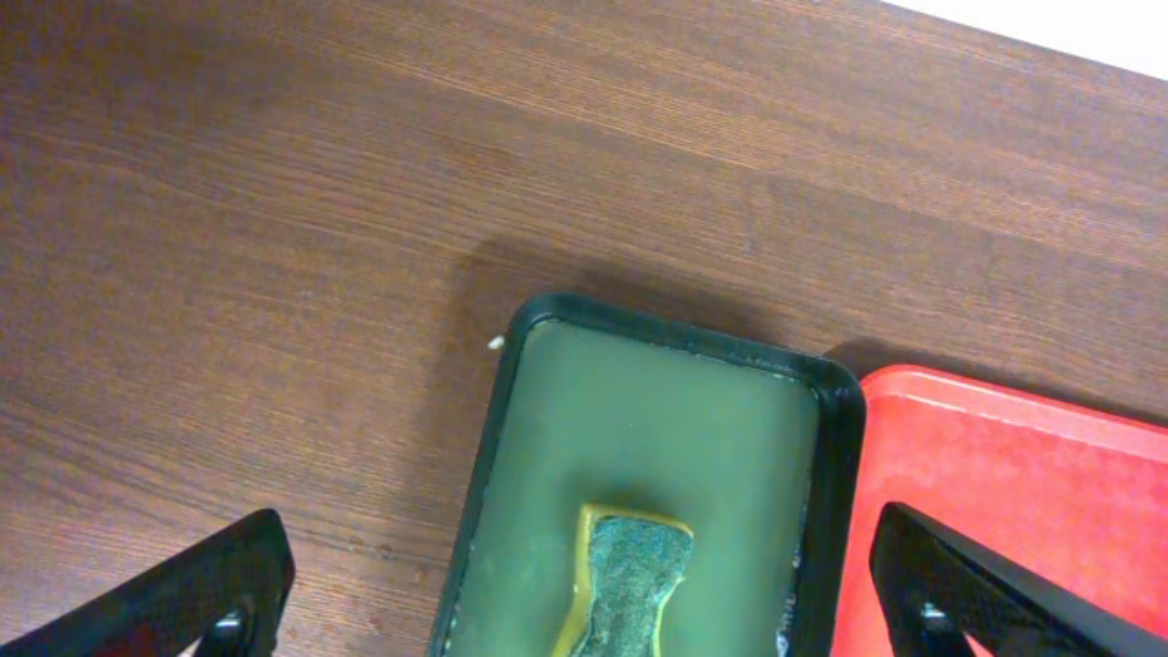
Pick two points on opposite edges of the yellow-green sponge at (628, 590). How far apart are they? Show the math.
Physical size: about 4.6 cm
Edges: (576, 580), (667, 598)
Size in pixels = sqrt((667 - 576)^2 + (598 - 580)^2) = 93 px
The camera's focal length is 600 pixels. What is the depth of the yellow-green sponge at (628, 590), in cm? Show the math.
Distance = focal length * physical size / size in pixels = 600 * 4.6 / 93 = 29.7 cm
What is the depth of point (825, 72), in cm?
38.9
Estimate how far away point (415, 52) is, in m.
0.362
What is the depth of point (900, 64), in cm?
39.6
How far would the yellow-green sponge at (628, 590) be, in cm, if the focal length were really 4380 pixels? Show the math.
Distance = focal length * physical size / size in pixels = 4380 * 4.6 / 93 = 216.6 cm
